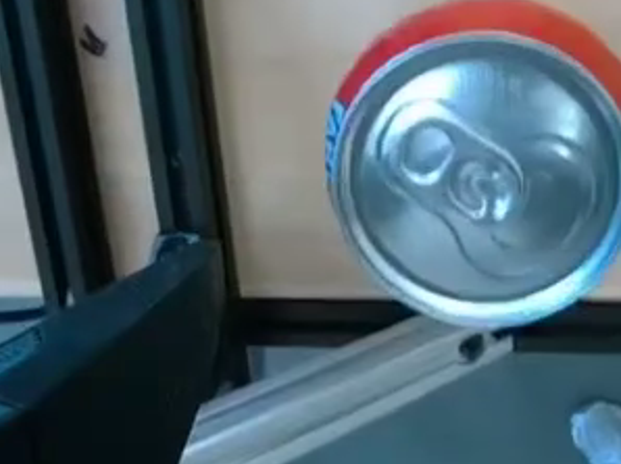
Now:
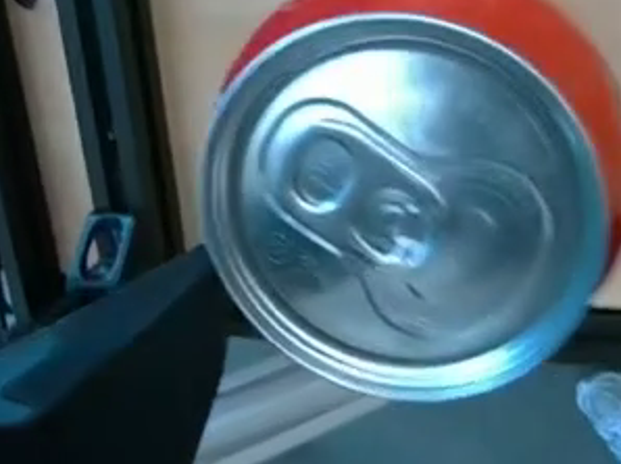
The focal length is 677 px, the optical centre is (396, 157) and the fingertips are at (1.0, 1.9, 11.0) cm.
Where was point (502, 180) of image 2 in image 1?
[561, 154]
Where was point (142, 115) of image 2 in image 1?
[204, 143]
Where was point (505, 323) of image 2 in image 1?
[561, 265]
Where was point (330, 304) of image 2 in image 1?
[428, 256]
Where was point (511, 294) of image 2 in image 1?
[566, 242]
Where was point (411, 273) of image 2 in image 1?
[494, 227]
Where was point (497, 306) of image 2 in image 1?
[555, 253]
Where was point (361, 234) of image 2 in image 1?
[457, 197]
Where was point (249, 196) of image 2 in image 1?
[366, 175]
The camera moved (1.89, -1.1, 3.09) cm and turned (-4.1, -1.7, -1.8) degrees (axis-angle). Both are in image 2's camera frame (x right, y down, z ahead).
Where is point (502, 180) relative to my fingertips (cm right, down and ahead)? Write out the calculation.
Match in image 1: (561, 154)
Lens distortion: small
Without the rotation = (561, 154) rotated by (4.1, 1.7, 1.8) degrees = (584, 111)
Shift in x = 584 − 502 = 82 px
Pixels from centre = 584 − 396 = 188 px
Depth = (focal length × move right − pixels from centre × move ahead) ÷ shift = (677 × 1.89 − 188 × 3.09) ÷ 82 = (1279.53 − 580.92) ÷ 82 = 698.61 ÷ 82 = 8.5 cm
Right of the camera = (x − centre x) × depth ÷ focal length = (502 − 396) × 8.5 ÷ 677 = 1.3 cm
Down from the camera = (y − centre y) × depth ÷ focal length = (180 − 157) × 8.5 ÷ 677 = 0.3 cm
From the fingertips = (right, down, depth) − fingertips = (1.3, 0.3, 8.5) − (1.0, 1.9, 11.0) = (0.3, -1.6, -2.5) cm
Between the fingers? no
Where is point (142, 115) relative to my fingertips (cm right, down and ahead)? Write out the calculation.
Match in image 1: (204, 143)
Lens distortion: small
Without the rotation = (204, 143) rotated by (4.1, 1.7, 1.8) degrees = (226, 89)
Shift in x = 226 − 142 = 84 px
Pixels from centre = 226 − 396 = -170 px
Depth = (focal length × move right − pixels from centre × move ahead) ÷ shift = (677 × 1.89 − (-170) × 3.09) ÷ 84 = (1279.53 − (-525.3)) ÷ 84 = 1804.83 ÷ 84 = 21.5 cm
Right of the camera = (x − centre x) × depth ÷ focal length = (142 − 396) × 21.5 ÷ 677 = -8.1 cm
Down from the camera = (y − centre y) × depth ÷ focal length = (115 − 157) × 21.5 ÷ 677 = -1.3 cm
From the fingertips = (right, down, depth) − fingertips = (-8.1, -1.3, 21.5) − (1.0, 1.9, 11.0) = (-9.1, -3.2, 10.5) cm
Between the fingers? no
